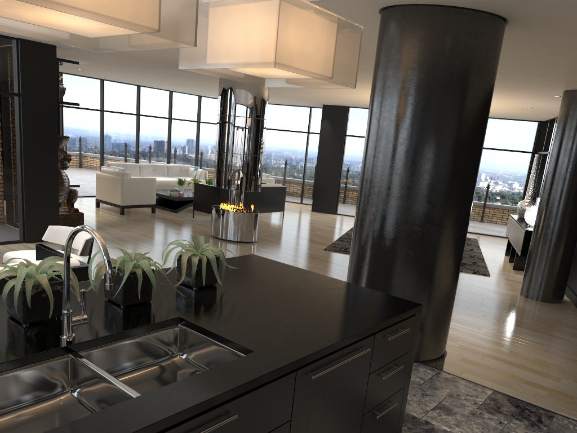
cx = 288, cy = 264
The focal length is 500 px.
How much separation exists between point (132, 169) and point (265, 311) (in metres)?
11.2

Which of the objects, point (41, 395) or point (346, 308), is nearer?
point (41, 395)

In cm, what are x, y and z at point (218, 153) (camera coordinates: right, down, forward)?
(-117, -187, 836)

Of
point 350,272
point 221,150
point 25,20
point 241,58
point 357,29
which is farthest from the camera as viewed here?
point 221,150

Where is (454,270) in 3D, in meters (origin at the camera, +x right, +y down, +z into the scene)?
(1.27, 0.05, 3.80)

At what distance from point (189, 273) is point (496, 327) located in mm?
4251

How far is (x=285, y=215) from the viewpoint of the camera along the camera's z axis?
1210cm

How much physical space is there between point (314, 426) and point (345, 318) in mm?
486

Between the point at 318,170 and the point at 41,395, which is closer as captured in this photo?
the point at 41,395

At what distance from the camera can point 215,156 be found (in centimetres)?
847

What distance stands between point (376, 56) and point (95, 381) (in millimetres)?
2978

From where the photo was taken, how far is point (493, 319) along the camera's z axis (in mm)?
5804

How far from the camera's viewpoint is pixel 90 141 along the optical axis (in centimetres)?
1175

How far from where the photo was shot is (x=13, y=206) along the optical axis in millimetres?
6981

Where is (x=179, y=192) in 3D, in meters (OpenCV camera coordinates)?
(-2.43, -1.60, 11.10)

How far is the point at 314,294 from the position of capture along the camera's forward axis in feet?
8.12

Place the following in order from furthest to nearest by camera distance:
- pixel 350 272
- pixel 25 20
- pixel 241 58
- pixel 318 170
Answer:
pixel 318 170 > pixel 350 272 > pixel 241 58 > pixel 25 20

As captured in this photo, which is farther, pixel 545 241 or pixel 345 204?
pixel 345 204

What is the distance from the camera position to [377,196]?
3619 millimetres

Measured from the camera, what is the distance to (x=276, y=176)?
14712mm

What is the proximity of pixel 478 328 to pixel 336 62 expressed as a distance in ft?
13.7

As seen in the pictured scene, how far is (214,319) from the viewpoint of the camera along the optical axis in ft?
6.60

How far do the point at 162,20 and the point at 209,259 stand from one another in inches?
44.9
